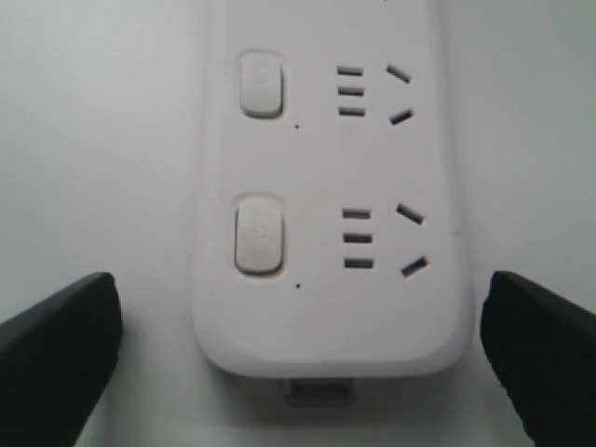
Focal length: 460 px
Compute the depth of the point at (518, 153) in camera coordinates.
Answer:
approximately 0.161 m
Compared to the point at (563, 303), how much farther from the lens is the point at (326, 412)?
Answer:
approximately 0.029 m
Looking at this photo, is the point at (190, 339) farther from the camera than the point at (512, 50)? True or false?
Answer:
false
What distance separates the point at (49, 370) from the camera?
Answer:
approximately 0.092 m
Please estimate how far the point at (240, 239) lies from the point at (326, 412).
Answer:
approximately 0.058 m
